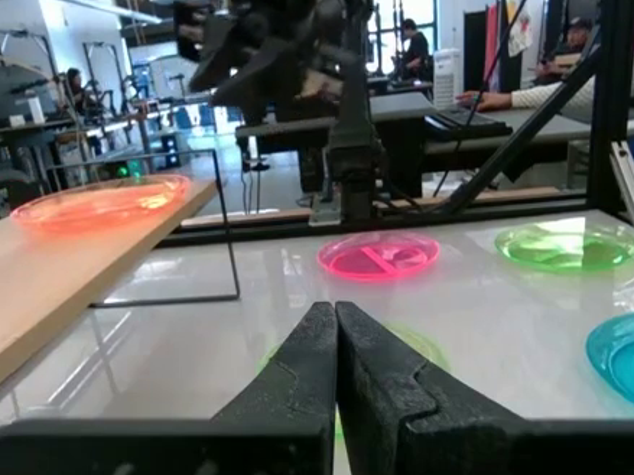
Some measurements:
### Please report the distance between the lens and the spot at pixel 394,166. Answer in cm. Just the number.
106.6

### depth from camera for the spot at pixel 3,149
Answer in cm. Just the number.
357.3

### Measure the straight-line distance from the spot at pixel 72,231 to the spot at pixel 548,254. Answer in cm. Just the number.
52.1

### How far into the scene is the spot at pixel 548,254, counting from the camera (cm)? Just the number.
57.7

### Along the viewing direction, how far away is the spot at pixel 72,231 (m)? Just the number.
0.371

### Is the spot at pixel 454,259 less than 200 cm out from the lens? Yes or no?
Yes

